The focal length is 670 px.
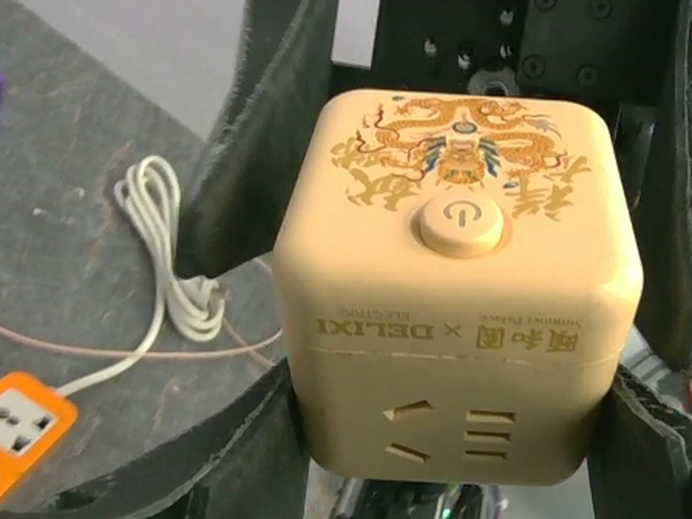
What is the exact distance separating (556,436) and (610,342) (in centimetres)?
2.4

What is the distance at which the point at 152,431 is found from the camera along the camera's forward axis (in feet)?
1.65

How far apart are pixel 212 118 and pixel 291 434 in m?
0.74

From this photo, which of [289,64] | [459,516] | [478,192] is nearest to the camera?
[478,192]

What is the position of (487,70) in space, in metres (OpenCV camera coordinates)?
(0.041, -0.055, 0.191)

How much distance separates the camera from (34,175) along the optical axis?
0.61 meters

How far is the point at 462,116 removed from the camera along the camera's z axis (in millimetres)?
122

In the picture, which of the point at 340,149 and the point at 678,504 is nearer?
the point at 678,504

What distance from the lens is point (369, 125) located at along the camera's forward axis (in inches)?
4.77

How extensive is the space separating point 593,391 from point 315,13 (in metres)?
0.11

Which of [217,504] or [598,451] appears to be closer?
[217,504]

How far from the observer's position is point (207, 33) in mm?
774

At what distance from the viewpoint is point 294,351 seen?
0.364 ft

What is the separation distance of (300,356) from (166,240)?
1.707ft

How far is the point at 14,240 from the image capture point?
1.822ft

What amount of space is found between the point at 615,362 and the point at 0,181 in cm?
58.5

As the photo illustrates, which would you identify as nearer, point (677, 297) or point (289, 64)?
point (677, 297)

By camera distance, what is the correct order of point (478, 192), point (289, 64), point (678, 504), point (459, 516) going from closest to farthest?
point (678, 504) → point (478, 192) → point (289, 64) → point (459, 516)

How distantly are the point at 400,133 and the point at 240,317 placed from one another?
1.715ft

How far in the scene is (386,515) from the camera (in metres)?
0.54

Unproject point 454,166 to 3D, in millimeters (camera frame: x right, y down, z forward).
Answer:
(18, -16, 111)

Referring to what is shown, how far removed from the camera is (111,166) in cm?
67.0

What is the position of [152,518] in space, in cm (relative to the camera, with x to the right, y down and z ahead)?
(-1.8, 2.4, 6.6)
